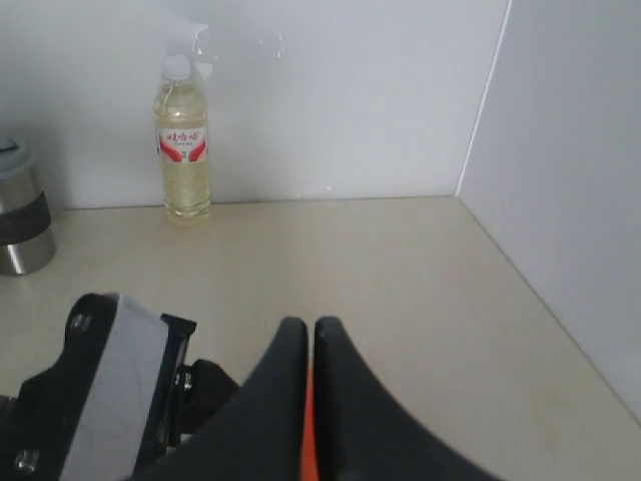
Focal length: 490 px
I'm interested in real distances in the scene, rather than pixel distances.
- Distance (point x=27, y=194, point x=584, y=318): 61.4 cm
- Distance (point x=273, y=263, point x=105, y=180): 25.9 cm
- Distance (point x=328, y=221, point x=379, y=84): 20.2 cm
